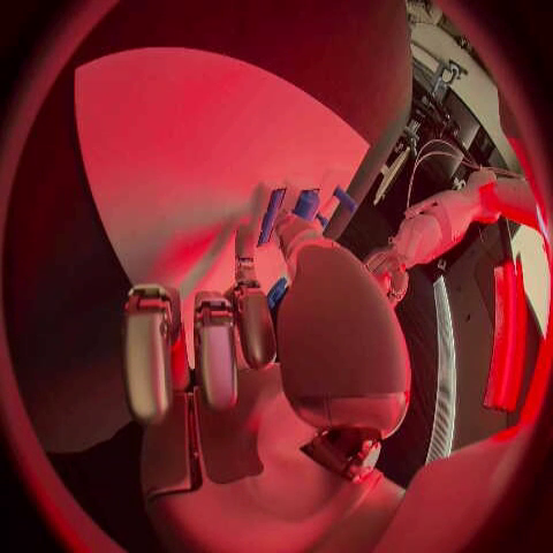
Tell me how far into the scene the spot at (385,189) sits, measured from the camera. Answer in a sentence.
From the viewpoint of this photo, the spot at (385,189) is 1.140 metres away.

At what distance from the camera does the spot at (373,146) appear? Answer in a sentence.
The spot at (373,146) lies at roughly 0.255 metres from the camera.

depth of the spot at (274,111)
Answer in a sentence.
Judging by eye, the spot at (274,111) is 0.080 metres from the camera.

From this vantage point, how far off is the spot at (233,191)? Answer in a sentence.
The z-distance from the camera to the spot at (233,191) is 0.103 metres.

